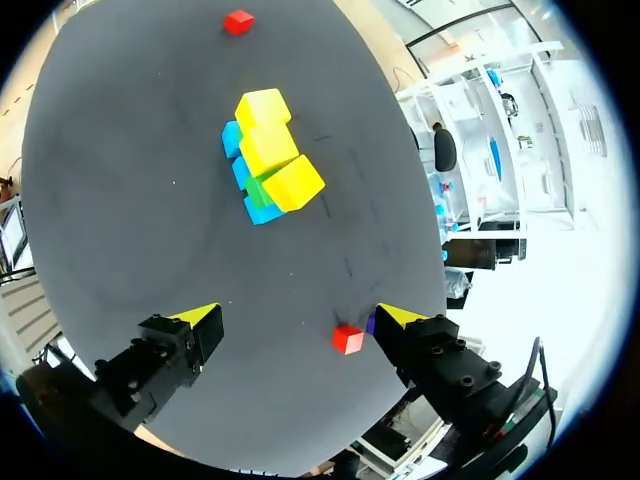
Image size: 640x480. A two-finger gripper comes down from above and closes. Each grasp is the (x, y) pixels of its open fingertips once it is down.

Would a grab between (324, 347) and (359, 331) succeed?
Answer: Yes

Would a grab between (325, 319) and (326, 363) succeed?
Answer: No

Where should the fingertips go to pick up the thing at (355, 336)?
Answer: [[339, 354], [344, 318]]

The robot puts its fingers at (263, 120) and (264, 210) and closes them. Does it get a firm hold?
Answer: No

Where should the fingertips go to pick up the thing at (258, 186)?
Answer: [[223, 189], [297, 140]]

